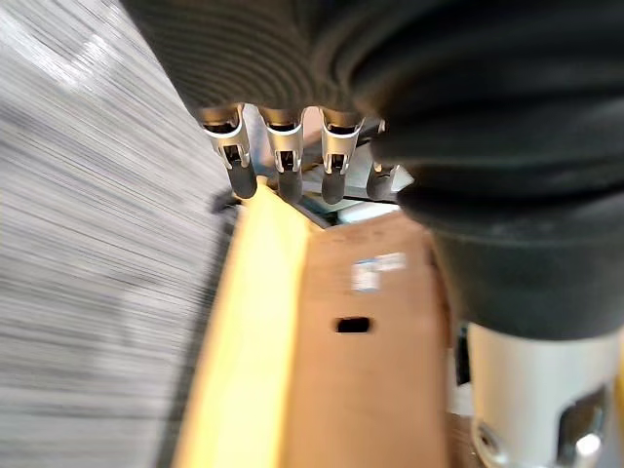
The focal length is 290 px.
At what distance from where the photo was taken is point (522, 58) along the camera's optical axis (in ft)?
0.133

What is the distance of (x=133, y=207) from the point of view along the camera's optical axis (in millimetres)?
574

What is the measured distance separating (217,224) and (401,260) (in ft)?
1.484

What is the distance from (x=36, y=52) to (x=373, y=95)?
28.67 inches

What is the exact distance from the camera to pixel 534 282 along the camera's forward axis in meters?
0.044

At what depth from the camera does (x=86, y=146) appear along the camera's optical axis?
1.743ft

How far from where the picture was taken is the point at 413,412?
1.251 feet

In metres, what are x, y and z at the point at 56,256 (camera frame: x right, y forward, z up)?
(-0.425, 0.471, -0.022)

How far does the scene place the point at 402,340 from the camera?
1.398ft

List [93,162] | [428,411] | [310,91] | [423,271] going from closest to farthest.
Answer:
[310,91]
[428,411]
[423,271]
[93,162]

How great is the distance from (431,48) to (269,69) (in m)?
0.039

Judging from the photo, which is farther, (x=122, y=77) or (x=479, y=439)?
(x=122, y=77)

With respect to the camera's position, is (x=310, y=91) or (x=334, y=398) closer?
(x=310, y=91)

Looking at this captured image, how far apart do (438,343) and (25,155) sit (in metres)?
0.689

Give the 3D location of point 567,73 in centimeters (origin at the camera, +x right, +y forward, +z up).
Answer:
(3.3, 3.9, 2.3)

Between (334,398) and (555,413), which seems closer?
(555,413)

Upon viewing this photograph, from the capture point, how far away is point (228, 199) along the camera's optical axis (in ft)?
2.177

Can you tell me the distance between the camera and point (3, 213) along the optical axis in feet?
1.415

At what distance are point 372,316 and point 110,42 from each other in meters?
0.749

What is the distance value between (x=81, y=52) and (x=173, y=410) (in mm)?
707

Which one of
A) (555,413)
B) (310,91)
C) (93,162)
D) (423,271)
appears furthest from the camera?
(93,162)

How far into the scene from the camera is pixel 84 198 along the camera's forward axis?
1.687ft

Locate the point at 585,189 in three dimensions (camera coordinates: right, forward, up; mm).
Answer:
(37, 41, 7)
